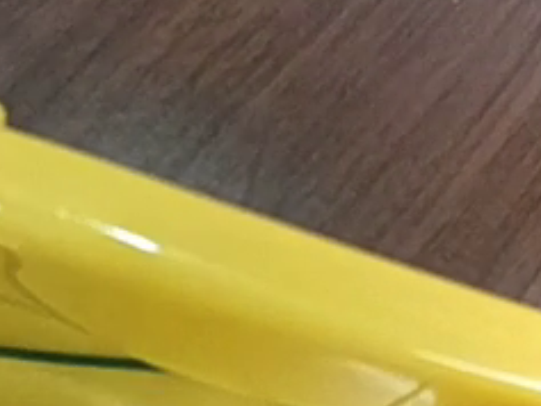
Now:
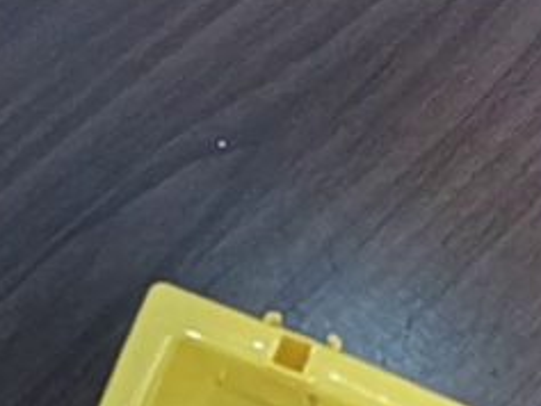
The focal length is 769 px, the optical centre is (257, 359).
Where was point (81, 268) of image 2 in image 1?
out of view
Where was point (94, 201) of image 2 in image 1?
out of view
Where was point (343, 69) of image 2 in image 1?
out of view
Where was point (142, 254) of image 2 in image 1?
out of view
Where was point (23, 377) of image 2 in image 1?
out of view
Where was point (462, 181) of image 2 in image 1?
out of view
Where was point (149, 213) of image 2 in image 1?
out of view
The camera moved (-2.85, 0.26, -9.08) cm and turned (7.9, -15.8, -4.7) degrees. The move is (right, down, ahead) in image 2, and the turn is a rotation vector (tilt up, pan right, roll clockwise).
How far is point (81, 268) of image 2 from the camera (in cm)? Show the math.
In image 1: out of view, so can't triangulate
Depth ≈ 25.3 cm
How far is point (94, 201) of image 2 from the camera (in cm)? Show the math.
In image 1: out of view, so can't triangulate
Depth ≈ 25.7 cm
